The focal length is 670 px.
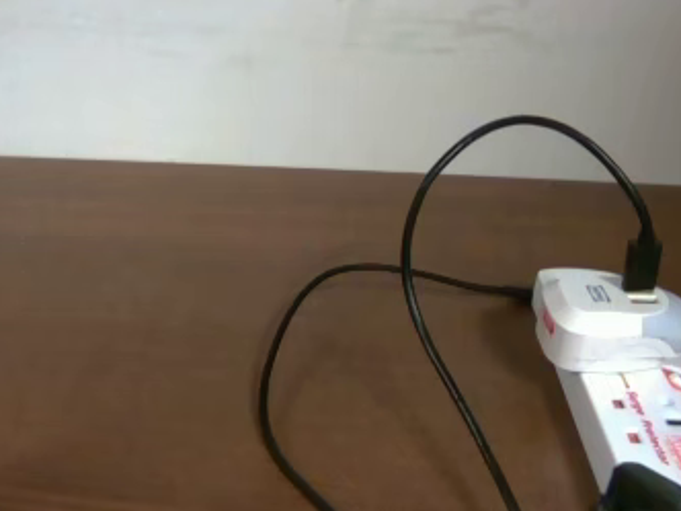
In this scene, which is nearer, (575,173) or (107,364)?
(107,364)

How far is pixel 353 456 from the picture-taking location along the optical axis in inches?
12.88

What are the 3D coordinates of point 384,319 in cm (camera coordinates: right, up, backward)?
(2.7, -4.0, -42.7)

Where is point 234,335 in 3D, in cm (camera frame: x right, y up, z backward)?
(-6.5, -4.9, -40.5)

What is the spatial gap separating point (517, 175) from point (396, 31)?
0.176m

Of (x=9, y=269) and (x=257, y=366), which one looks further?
(x=9, y=269)

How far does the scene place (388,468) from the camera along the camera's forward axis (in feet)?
1.053

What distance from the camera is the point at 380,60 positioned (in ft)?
1.894

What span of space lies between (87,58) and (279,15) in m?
0.178

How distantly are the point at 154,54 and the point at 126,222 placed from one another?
0.527 feet

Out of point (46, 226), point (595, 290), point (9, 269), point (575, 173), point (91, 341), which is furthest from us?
point (575, 173)

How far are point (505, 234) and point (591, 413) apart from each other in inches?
8.84

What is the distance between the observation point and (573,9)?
0.557 metres

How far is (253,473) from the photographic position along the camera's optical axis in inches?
12.34

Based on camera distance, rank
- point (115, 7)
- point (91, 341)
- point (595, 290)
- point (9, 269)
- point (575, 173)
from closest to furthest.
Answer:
point (595, 290)
point (91, 341)
point (9, 269)
point (115, 7)
point (575, 173)

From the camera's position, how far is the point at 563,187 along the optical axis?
0.614m

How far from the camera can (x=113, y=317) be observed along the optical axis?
412 mm

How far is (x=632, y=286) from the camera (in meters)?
0.354

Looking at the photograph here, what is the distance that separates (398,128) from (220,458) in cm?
37.5

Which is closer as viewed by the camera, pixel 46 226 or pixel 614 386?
pixel 614 386

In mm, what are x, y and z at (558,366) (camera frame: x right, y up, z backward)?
(112, -57, -355)

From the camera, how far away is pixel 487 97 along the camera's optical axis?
0.594m

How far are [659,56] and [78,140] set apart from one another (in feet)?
1.705
